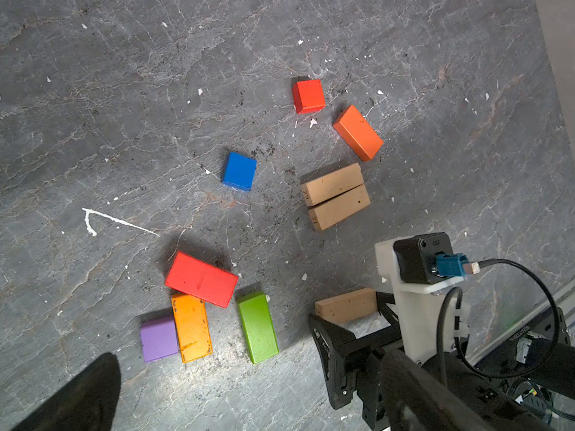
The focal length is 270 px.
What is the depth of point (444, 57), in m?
0.394
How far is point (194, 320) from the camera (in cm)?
25.8
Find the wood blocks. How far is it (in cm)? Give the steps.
Location: (200, 279)
Opposite edges: (171, 268), (233, 293)
Size in pixels = √((233 − 171)² + (293 − 268)²) = 67 px
Real size ≈ 6.1 cm
Distance = focal length × real size ÷ size in pixels = 270 × 6.1 ÷ 67 = 24.6 cm
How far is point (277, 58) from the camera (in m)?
0.311
